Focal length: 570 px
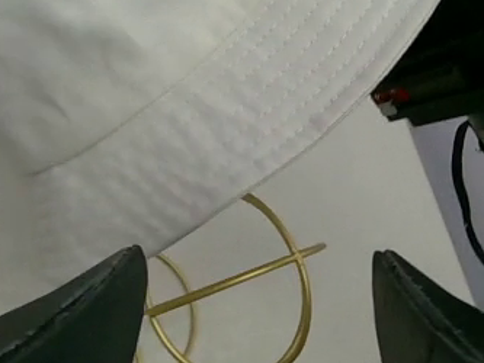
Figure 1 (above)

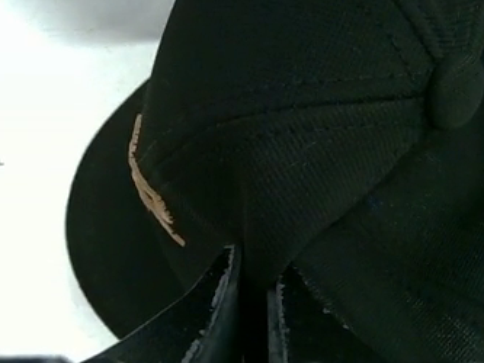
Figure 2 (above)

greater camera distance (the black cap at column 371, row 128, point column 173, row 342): the black cap at column 371, row 128
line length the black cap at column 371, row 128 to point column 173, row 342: 66mm
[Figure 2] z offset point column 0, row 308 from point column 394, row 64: 235mm
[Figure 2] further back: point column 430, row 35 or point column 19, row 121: point column 19, row 121
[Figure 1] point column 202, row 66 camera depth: 198mm
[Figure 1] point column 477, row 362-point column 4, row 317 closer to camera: point column 477, row 362
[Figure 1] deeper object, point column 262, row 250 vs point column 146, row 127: point column 262, row 250
